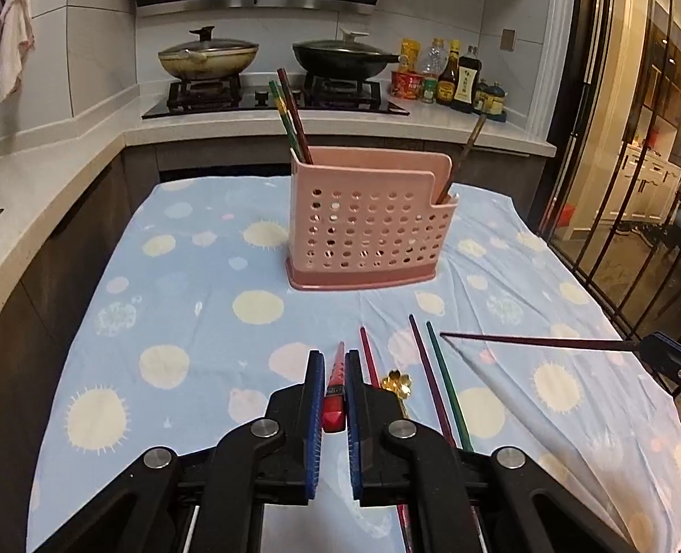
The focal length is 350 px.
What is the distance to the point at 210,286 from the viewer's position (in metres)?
0.378

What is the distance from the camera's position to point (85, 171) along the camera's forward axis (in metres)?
0.505

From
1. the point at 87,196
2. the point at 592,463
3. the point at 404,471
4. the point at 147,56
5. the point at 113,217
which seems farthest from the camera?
the point at 147,56

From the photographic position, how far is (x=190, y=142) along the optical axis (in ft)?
2.495

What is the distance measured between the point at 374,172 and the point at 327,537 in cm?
30.8

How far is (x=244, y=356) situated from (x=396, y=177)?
22.4 cm

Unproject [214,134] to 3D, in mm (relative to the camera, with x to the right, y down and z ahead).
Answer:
(-302, -342, 757)

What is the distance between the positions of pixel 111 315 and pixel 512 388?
16.80 inches

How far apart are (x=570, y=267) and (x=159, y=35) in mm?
1774

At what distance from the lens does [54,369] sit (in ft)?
1.306

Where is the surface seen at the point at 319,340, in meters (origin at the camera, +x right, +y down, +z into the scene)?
(-0.020, 0.062, 0.339)

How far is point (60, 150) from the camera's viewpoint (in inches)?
22.82

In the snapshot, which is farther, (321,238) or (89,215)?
(89,215)

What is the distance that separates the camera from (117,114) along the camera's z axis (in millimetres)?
824

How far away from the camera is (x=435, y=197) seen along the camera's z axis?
0.411 m

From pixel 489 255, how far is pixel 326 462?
389 mm

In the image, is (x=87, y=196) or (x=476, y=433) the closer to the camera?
(x=476, y=433)

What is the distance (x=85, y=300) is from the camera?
53.6 cm

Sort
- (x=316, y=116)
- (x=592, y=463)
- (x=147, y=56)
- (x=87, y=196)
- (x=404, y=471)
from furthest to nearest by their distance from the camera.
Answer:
(x=147, y=56), (x=316, y=116), (x=87, y=196), (x=592, y=463), (x=404, y=471)

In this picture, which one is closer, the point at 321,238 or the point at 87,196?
the point at 321,238

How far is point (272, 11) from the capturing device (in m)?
1.030

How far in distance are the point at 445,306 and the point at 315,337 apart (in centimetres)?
16.0

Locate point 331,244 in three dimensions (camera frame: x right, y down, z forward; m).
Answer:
(-0.009, -0.034, 0.369)
